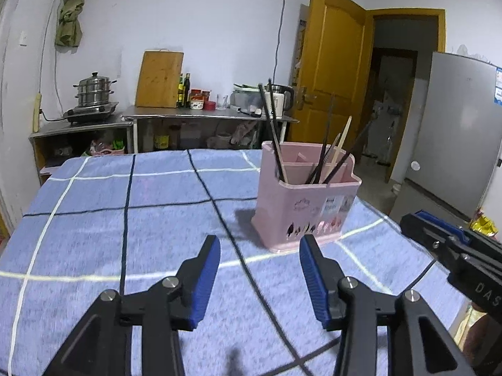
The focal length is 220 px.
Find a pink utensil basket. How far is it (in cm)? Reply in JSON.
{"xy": [290, 211], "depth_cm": 29.0}
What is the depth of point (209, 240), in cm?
11.3
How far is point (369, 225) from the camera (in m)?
0.401
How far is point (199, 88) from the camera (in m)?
1.547
